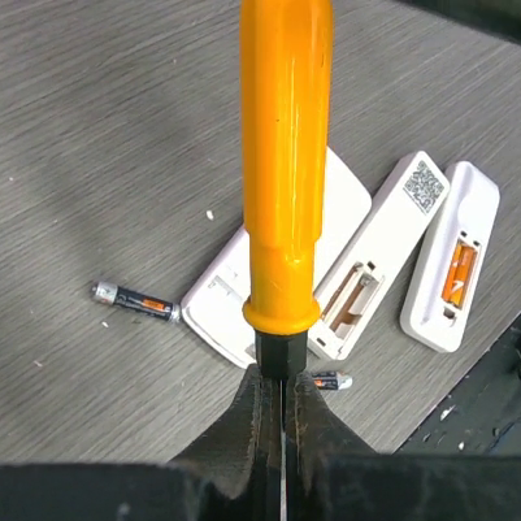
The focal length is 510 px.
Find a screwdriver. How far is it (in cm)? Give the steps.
Pixel: (285, 156)
Edge pixels: (243, 168), (325, 168)
Span in pixels = 325 − 243 = 82 px
Physical span ≈ 1.7 cm
Depth = focal length × physical span / span in pixels = 510 × 1.7 / 82 = 10.6 cm
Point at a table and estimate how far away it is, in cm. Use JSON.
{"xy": [7, 130], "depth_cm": 22.9}
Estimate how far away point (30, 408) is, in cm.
22.9
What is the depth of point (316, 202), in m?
0.107
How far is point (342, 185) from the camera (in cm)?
29.9
